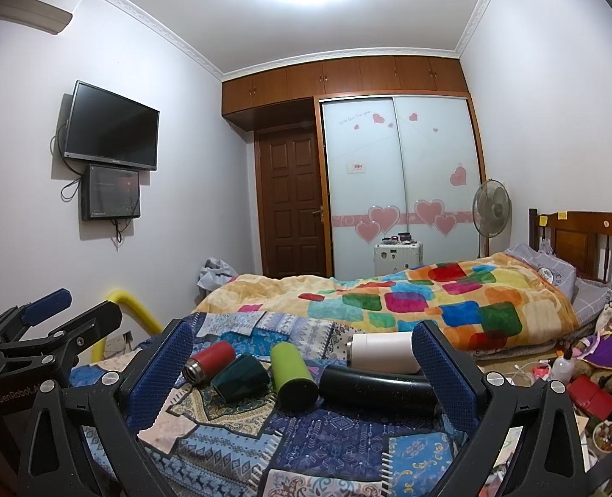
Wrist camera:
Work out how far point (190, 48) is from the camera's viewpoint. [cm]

roughly 170.4 centimeters

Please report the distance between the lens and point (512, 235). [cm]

roughly 159.8 centimeters

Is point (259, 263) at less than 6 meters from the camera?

yes

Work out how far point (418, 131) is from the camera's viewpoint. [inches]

roughly 82.6 inches

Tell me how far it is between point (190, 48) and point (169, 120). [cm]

roughly 84.2 centimeters

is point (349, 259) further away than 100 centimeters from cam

yes

